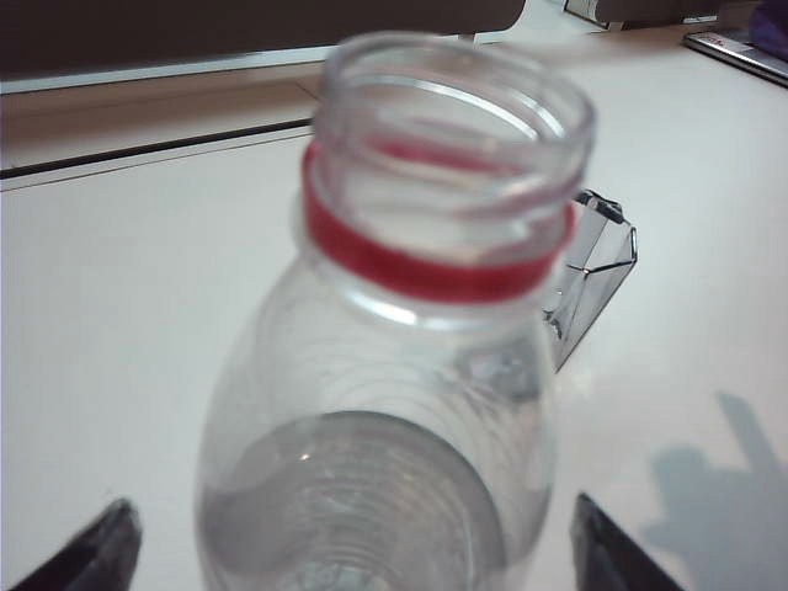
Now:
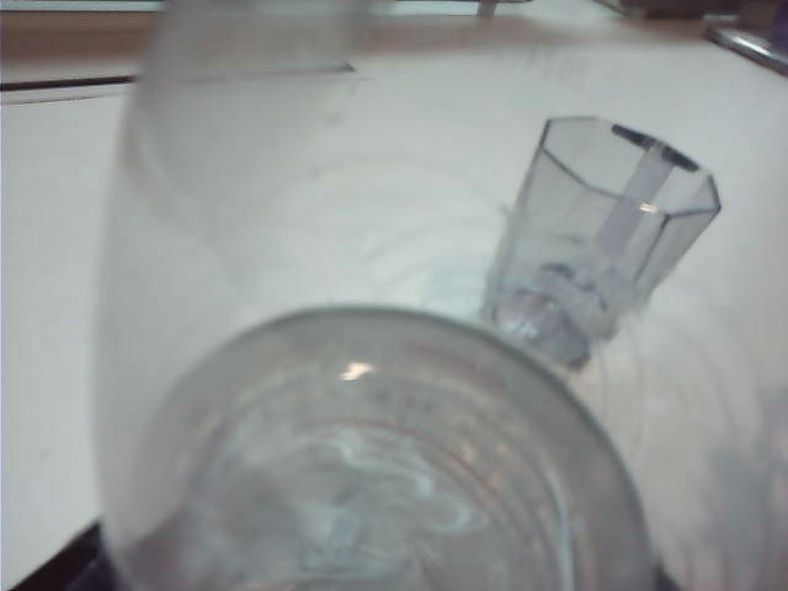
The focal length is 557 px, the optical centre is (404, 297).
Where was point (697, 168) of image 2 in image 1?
[622, 221]
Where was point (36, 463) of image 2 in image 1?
[101, 498]
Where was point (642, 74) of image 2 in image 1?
[617, 92]
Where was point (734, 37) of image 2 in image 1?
[710, 43]
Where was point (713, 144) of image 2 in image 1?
[681, 161]
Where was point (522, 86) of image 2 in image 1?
[500, 119]
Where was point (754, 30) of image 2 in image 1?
[733, 33]
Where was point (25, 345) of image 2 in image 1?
[83, 402]
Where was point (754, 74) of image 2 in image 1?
[730, 79]
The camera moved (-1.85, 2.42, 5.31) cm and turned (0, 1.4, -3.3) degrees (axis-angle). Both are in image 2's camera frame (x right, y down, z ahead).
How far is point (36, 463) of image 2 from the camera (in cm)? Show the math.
In image 1: (101, 498)
Lens distortion: small
Corrected for the turn = (101, 498) rotated by (0, -1.4, 3.3) degrees = (72, 482)
Shift in x = 72 - 36 = 36 px
Pixels from centre = 72 - 404 = -332 px
Depth = (focal length · move right - pixels from centre · move ahead) / shift = (557 · (-1.85) - (-332) · 5.31) / 36 = (-1030.45 - (-1762.92)) / 36 = 732.47 / 36 = 20.3 cm
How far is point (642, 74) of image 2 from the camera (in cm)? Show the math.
In image 1: (617, 92)
Lens distortion: small
Corrected for the turn = (617, 92) rotated by (0, -1.4, 3.3) degrees = (613, 106)
Shift in y = 106 - 74 = 32 px
Pixels from centre = 106 - 297 = -191 px
Depth = (focal length · move down - pixels from centre · move ahead) / shift = (557 · 2.42 - (-191) · 5.31) / 32 = (1347.94 - (-1014.21)) / 32 = 2362.15 / 32 = 73.8 cm
